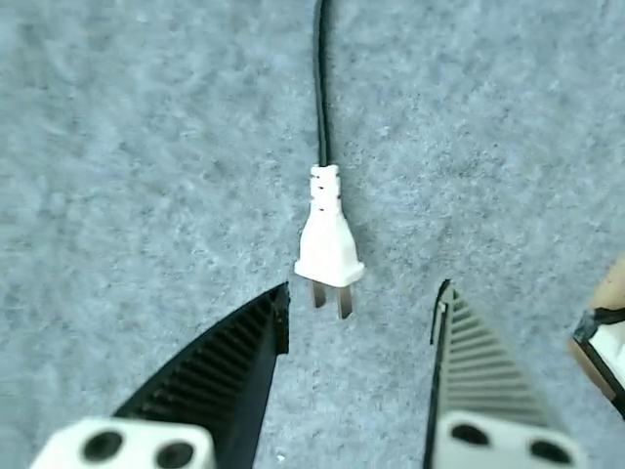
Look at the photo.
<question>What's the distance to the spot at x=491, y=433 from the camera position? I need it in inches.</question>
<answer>About 2.9 in from the camera.</answer>
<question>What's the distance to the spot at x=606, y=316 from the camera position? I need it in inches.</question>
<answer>About 7.3 in from the camera.</answer>
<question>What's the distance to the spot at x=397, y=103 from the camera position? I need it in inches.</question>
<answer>About 5.6 in from the camera.</answer>
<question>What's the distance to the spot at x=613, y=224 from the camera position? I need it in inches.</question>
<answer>About 6.8 in from the camera.</answer>
